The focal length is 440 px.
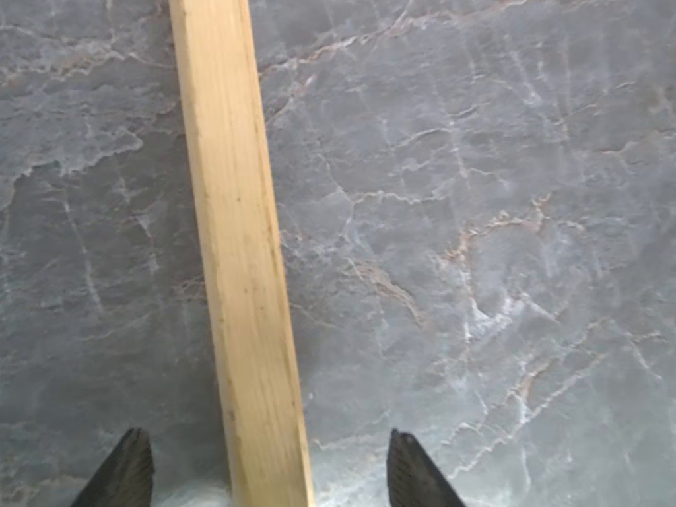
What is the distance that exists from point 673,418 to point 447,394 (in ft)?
0.317

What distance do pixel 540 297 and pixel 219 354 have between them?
0.108m

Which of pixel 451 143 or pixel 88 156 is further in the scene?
pixel 451 143

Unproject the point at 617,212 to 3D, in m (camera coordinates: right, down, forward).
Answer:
(0.098, -0.015, 0.173)

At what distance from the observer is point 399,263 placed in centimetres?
13.6

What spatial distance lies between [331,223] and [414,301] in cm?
3.4

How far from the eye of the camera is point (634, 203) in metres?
0.177

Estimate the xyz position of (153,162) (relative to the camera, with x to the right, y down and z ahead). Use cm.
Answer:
(-4.7, -2.2, 10.5)

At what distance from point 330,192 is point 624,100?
122 mm

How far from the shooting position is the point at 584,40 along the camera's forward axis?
6.54 inches

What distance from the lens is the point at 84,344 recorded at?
3.93 inches

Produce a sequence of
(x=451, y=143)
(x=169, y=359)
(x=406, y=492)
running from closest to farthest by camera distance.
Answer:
(x=406, y=492) → (x=169, y=359) → (x=451, y=143)

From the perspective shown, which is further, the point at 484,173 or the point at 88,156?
the point at 484,173

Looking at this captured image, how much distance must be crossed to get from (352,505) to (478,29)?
14.1 centimetres

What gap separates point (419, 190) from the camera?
0.454 feet

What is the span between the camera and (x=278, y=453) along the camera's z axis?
0.359 ft

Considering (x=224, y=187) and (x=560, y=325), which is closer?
(x=224, y=187)

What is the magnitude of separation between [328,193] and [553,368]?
0.309 feet

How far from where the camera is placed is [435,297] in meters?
0.141

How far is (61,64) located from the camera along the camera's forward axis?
0.095 metres

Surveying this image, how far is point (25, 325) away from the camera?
9.4 centimetres

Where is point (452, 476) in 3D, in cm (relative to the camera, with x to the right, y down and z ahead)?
(3.2, 6.0, 14.5)

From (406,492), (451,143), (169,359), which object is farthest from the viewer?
(451,143)
